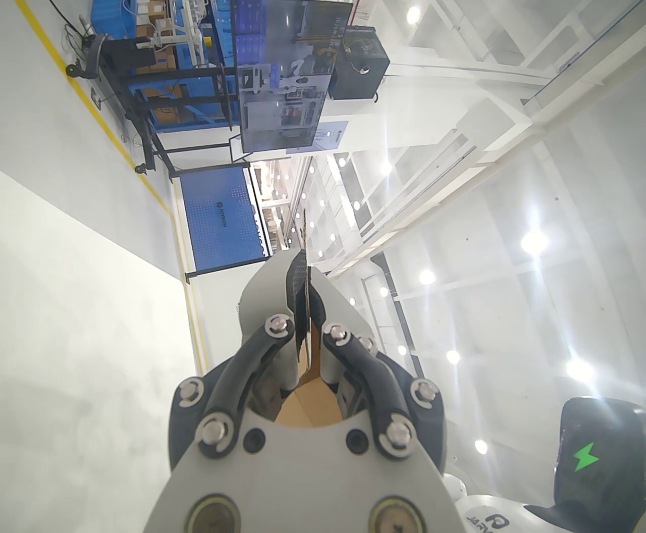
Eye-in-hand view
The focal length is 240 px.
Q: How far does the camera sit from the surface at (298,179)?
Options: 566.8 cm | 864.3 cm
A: 566.8 cm
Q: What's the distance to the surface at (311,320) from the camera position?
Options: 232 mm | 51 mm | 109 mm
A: 109 mm
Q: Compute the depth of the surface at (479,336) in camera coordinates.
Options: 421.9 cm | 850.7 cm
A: 421.9 cm
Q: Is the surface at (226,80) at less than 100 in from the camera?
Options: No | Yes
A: Yes
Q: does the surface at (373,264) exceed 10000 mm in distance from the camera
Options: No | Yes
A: No
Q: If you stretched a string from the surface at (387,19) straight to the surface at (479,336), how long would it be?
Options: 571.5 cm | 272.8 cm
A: 571.5 cm
